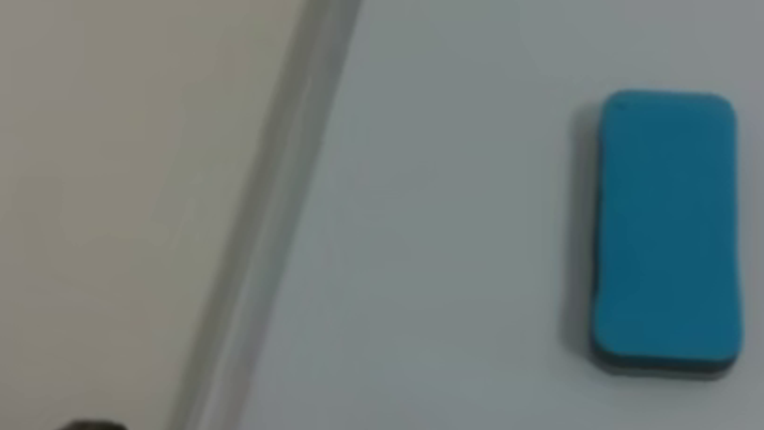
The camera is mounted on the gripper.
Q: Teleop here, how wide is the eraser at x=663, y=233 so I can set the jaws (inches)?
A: About 2.0 in.
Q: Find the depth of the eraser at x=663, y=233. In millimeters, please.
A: I'd say 408 mm.
